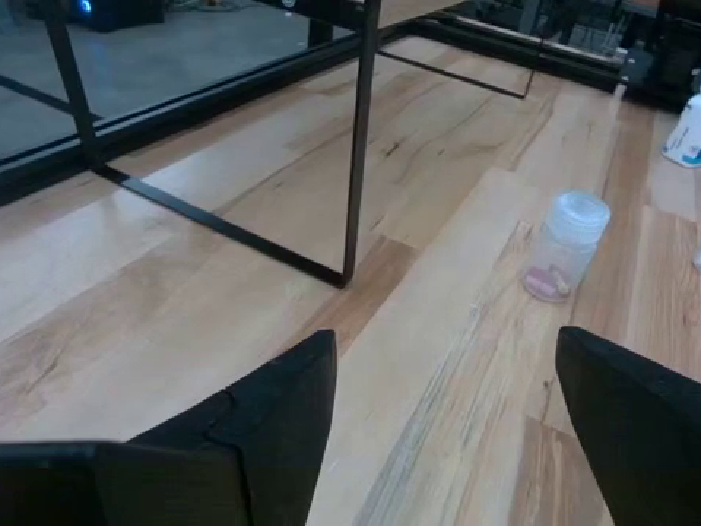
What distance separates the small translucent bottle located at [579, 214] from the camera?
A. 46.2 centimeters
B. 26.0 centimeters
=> B. 26.0 centimeters
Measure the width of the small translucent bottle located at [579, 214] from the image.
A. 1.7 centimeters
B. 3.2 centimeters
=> B. 3.2 centimeters
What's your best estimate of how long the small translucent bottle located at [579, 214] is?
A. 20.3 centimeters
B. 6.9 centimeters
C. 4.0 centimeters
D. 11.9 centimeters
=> B. 6.9 centimeters
